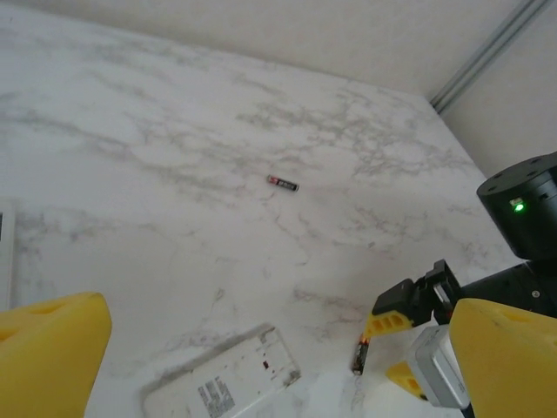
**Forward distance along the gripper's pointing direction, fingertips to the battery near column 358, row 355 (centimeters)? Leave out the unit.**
15.8

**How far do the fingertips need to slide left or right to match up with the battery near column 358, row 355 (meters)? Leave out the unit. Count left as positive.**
-0.078

